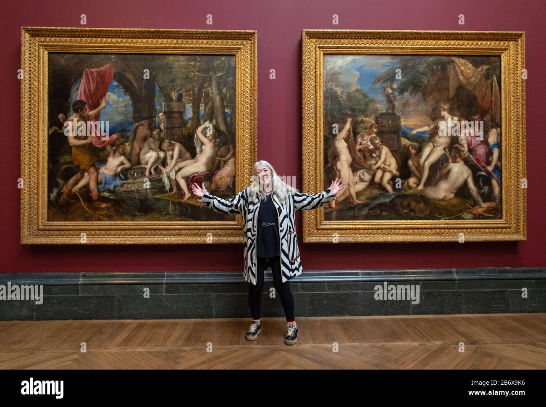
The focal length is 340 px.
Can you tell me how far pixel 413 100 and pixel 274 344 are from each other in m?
3.36

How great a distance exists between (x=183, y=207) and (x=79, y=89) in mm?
1915

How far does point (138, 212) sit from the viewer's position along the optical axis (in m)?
4.22

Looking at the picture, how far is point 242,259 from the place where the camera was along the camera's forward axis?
4328mm

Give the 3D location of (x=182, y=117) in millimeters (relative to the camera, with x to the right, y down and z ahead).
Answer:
(-1119, -1062, 4223)

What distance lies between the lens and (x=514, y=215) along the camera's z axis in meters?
4.35

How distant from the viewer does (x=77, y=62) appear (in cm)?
418

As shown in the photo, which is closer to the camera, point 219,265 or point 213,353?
point 213,353

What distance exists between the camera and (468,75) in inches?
171

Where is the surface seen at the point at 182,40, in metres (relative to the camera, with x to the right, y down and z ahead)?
(-1.11, -2.00, 4.20)

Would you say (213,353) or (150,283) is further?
(150,283)

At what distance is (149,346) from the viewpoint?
3490mm

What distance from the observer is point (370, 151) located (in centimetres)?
429

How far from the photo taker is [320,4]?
4297 mm

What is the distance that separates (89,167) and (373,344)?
12.6 ft

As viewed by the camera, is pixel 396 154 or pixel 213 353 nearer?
pixel 213 353

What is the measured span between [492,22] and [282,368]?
484 cm

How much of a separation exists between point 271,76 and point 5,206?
3.68 m

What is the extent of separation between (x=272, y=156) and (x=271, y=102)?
2.23 feet

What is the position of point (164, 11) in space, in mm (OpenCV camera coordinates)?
(-1344, -2387, 4242)

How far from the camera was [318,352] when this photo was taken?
132 inches
